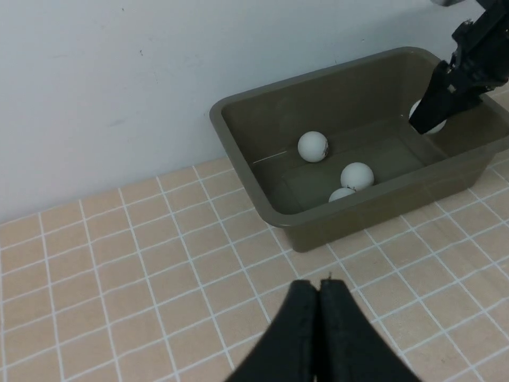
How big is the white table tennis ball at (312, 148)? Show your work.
True span ≈ 4.0 cm
Opposite edges: (312, 131), (312, 162)
Span in the image = 162 - 131 = 31 px
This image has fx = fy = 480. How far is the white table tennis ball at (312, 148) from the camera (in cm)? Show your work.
Distance from the camera = focal length × true span / span in the image = 480 × 4.0 / 31 = 61.9 cm
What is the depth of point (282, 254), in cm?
52.9
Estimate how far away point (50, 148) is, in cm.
55.0
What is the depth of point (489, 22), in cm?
43.6
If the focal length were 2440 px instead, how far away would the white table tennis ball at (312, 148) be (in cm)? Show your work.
Distance from the camera = focal length × true span / span in the image = 2440 × 4.0 / 31 = 314.8 cm
